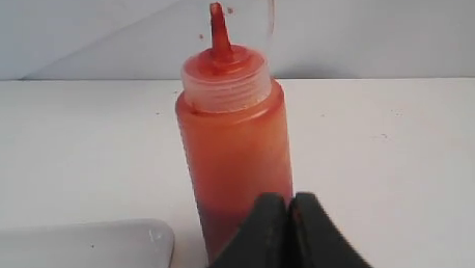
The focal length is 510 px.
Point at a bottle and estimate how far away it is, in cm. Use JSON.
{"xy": [234, 150], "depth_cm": 33.1}
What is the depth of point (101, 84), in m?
0.766
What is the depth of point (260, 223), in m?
0.106
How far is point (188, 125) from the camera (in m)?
0.333
